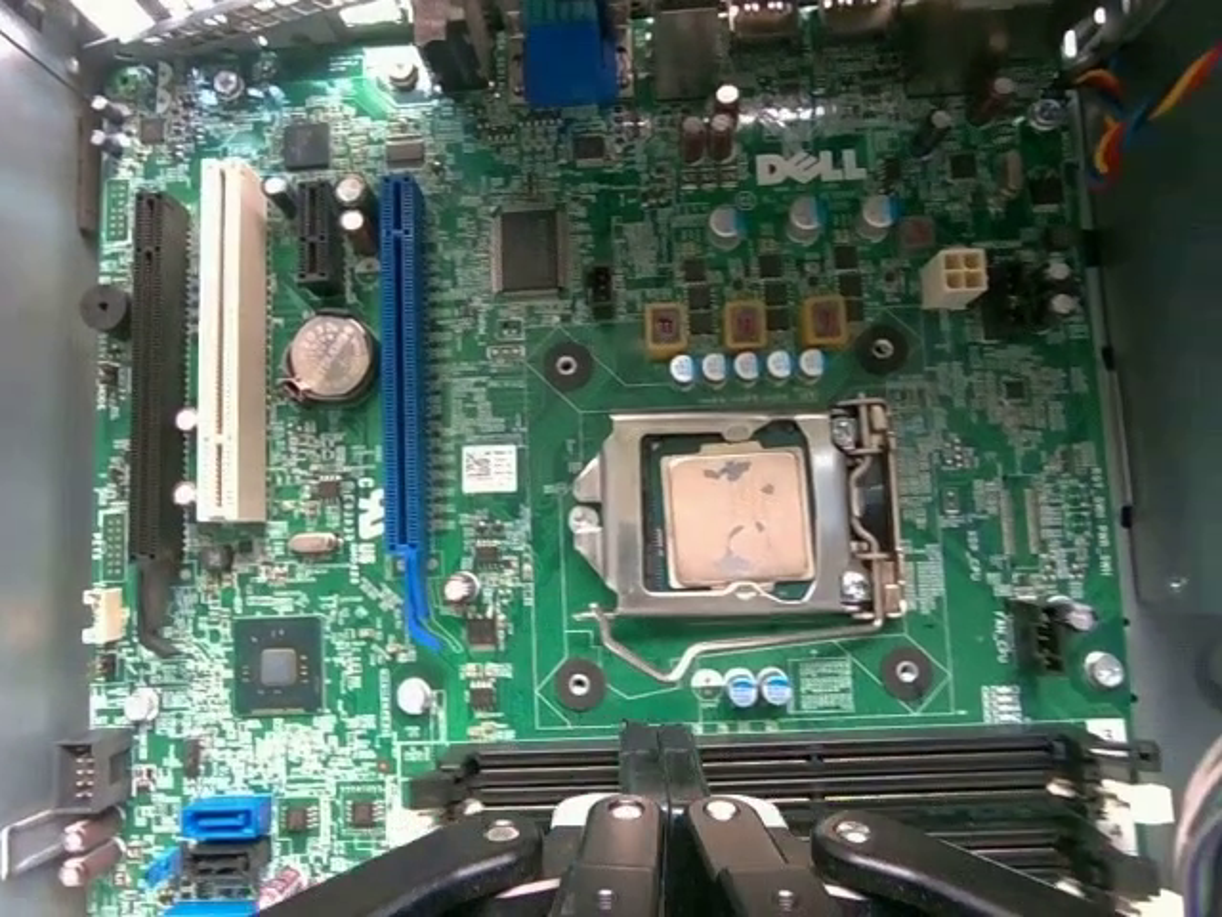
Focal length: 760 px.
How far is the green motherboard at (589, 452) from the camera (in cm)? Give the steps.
Physical size: about 24.5 cm
Opposite edges: (95, 494), (1102, 409)
Size in the image = sqrt((1102 - 95)^2 + (494 - 409)^2) = 1011 px
Distance from the camera = focal length * physical size / size in the image = 760 * 24.5 / 1011 = 18.4 cm
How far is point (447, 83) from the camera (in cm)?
18.9
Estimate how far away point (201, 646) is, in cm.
18.2
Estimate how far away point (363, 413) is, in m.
0.18
